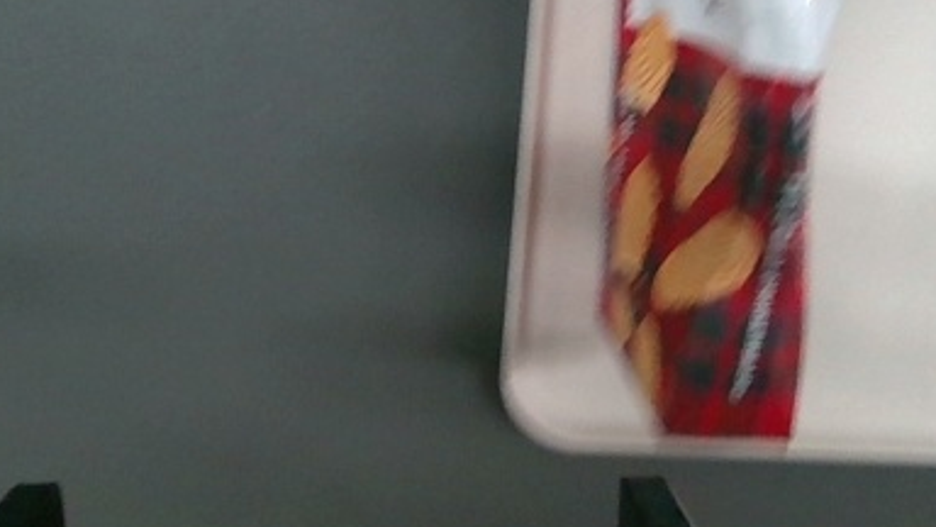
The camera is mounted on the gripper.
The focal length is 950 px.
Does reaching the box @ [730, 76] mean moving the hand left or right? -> Pretty sure it's right.
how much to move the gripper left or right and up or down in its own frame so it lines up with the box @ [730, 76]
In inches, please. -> Move the gripper 3.9 inches right and 2.6 inches up.
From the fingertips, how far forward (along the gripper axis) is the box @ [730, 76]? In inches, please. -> Roughly 3.9 inches ahead of the tips.
